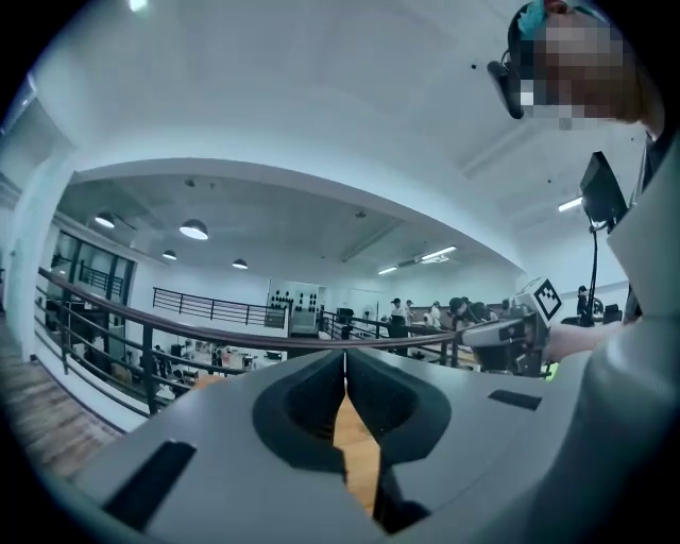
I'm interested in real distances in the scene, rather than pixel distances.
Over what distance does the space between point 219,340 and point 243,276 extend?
5.961 m

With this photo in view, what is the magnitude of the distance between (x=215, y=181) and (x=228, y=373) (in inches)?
141.36

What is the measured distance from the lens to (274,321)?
250.22 inches

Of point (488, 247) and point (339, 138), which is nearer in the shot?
point (339, 138)

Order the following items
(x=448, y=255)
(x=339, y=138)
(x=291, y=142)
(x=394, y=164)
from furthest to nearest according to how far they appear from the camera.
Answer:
(x=448, y=255) > (x=394, y=164) > (x=339, y=138) > (x=291, y=142)

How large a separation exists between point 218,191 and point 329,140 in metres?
3.158

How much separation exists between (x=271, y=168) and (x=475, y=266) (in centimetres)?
595.2

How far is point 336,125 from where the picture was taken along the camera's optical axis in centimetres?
129.9

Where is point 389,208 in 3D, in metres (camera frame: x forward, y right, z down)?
(1.416, 0.444, -0.587)

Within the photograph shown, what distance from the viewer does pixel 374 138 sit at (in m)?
1.452

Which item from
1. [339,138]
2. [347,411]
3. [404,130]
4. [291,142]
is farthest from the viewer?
[404,130]

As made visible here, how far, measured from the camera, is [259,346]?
0.828 meters

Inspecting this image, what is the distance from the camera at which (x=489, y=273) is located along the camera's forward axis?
398.5 centimetres

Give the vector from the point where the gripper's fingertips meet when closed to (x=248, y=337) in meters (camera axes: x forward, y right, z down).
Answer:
(0.715, -0.555, 0.332)

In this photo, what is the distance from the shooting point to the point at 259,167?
986 millimetres

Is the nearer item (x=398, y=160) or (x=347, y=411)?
(x=347, y=411)

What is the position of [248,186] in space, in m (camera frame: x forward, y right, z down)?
(2.838, -1.941, -1.766)

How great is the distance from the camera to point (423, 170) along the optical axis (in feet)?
5.418

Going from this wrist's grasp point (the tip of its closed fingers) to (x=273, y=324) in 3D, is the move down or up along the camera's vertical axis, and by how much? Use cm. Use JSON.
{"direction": "down", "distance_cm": 220.0}

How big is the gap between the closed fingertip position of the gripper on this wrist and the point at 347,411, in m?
0.714

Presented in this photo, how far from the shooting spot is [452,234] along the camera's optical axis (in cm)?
171.5

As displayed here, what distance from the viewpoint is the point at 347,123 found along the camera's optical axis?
1366mm

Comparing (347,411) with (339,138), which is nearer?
(347,411)

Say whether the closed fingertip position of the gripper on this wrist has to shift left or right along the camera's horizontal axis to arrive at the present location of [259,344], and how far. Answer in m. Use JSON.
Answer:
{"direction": "left", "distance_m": 0.482}

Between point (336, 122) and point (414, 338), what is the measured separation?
2198 mm

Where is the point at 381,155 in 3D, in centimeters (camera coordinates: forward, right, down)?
(142.5, 41.3, -119.5)

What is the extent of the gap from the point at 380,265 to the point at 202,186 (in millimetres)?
6234
